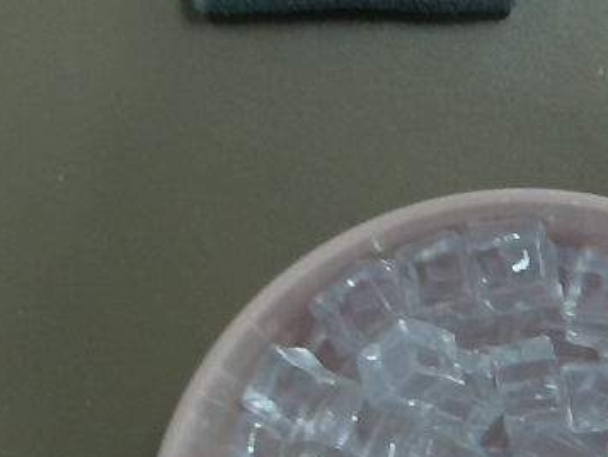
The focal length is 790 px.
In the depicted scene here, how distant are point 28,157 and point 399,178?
0.142m

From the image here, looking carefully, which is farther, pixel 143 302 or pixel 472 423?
pixel 143 302

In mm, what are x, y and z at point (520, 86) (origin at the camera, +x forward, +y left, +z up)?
(305, -83, 55)

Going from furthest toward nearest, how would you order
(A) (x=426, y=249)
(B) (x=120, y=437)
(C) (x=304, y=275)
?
(B) (x=120, y=437) > (A) (x=426, y=249) > (C) (x=304, y=275)

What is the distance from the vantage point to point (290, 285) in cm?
20.3

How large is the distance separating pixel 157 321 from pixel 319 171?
8.5 centimetres

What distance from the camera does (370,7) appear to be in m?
0.300

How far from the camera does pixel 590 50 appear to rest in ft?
1.000

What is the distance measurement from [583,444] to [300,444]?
0.087m

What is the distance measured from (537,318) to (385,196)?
0.089 meters

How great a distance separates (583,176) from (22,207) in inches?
8.47

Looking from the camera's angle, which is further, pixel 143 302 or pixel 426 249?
pixel 143 302

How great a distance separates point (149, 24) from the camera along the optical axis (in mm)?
310

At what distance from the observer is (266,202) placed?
0.304 metres

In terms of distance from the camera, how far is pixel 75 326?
303 millimetres

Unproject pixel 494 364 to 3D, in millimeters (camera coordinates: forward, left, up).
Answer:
(240, -59, -42)

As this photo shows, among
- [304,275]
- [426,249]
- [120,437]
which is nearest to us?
[304,275]

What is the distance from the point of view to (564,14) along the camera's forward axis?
0.306m

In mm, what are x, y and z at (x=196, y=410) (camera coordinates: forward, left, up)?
(204, 28, -48)

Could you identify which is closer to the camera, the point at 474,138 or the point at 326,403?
the point at 326,403

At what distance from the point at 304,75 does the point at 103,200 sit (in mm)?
91

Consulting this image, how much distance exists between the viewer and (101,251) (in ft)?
0.999

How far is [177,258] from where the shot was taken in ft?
0.996
